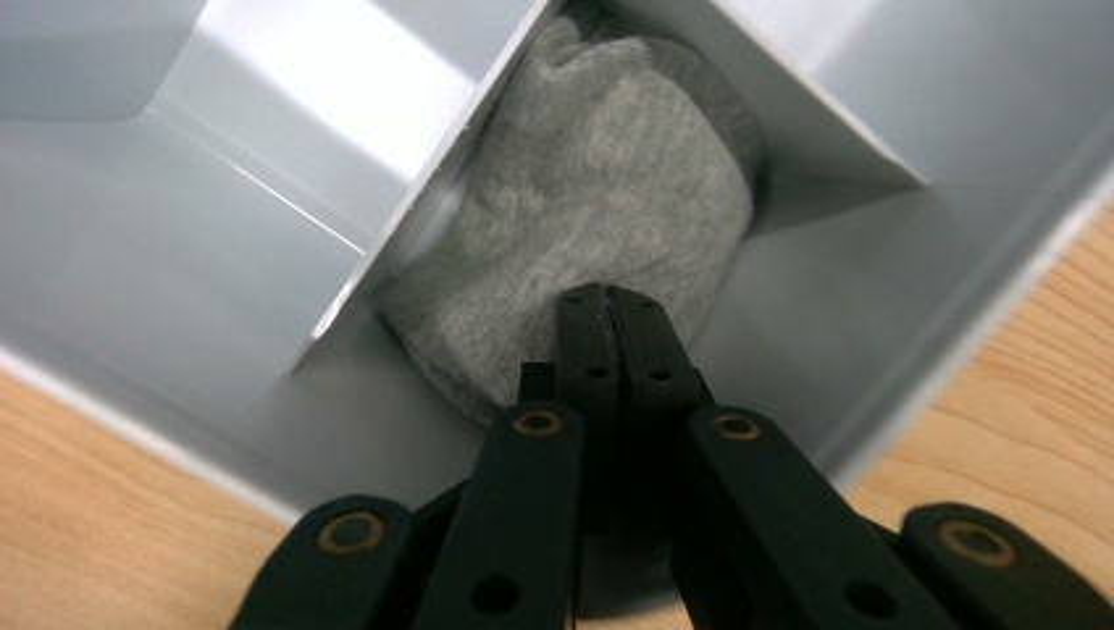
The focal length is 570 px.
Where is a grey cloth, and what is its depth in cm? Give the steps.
Location: (605, 203)
Opposite edges: (474, 172), (709, 307)
Span in pixels = sqrt((709 - 474)^2 + (307 - 172)^2) = 271 px
Actual span: about 5.0 cm
Distance = focal length * actual span / span in pixels = 570 * 5.0 / 271 = 10.5 cm
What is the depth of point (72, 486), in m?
0.141
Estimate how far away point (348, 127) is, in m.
0.124
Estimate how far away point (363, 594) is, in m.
0.047
